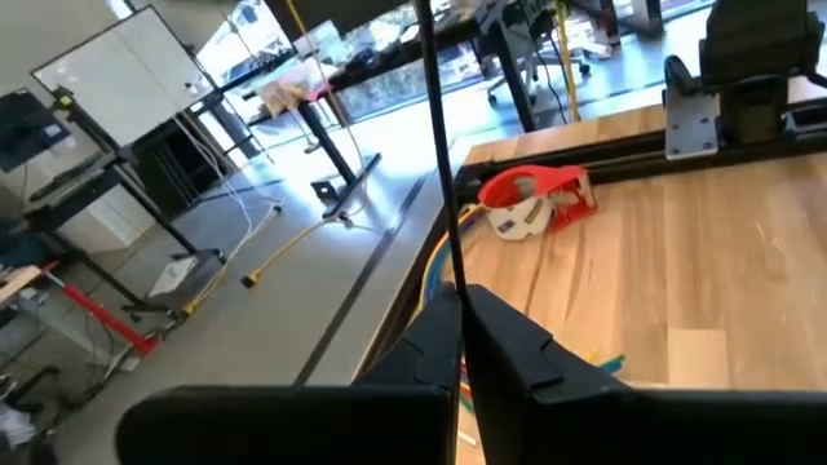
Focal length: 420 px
the red tape dispenser aperture needed:
0.078 m.
estimated depth of the red tape dispenser:
0.473 m.
the red tape dispenser tip-to-tip length:
0.116 m.
